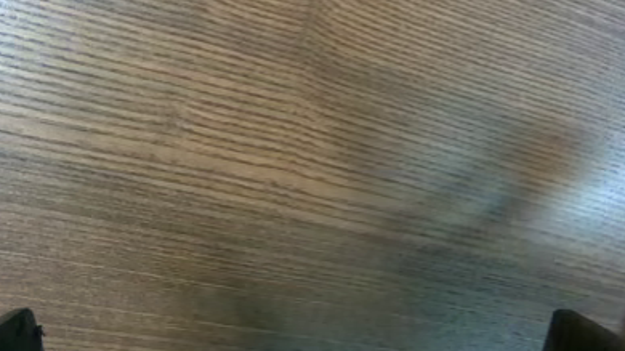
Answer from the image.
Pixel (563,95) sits 20.9 cm from the camera.
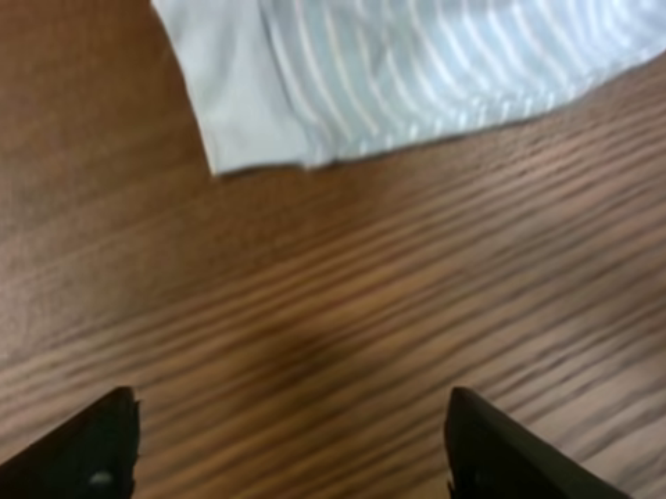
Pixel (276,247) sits 16.2 cm from the camera.
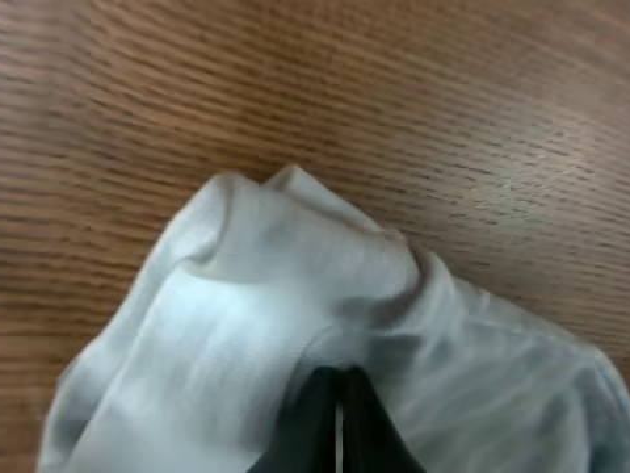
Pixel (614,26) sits 9.7 cm from the camera.
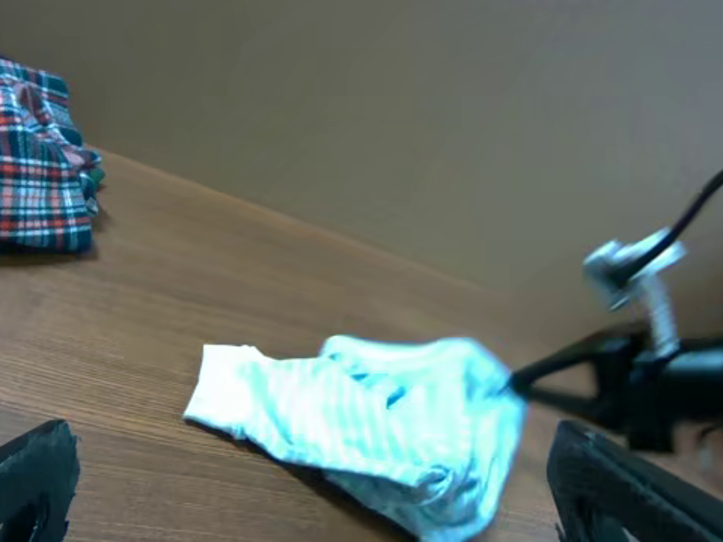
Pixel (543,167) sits 64.7 cm from the camera.
